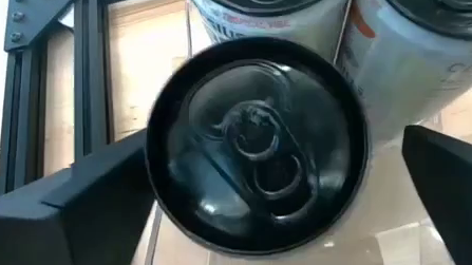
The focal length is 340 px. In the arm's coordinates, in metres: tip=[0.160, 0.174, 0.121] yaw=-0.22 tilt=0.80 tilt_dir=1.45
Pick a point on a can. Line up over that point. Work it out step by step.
Can: pixel (257, 152)
Where the gripper would land: (290, 141)
Error right in the image ≈ -0.008 m
Error up in the image ≈ -0.010 m
Image right, in the arm's axes = (cos(yaw), sin(yaw)) = (cos(-0.22), sin(-0.22)) = (0.976, -0.218)
Image up, in the arm's axes = (-sin(yaw), cos(yaw)) = (0.218, 0.976)
Move = error right × image right + error up × image up = -0.008 × (0.976, -0.218) + (-0.010) × (0.218, 0.976) = (-0.010, -0.008) m
New position = tip + move = (0.160, 0.174) + (-0.010, -0.008) = (0.150, 0.166) m
Distance to move = √((-0.010)² + (-0.008)²) = 0.013 m
Already lined up (within 0.02 m)? 0.013 < 0.02, so yes
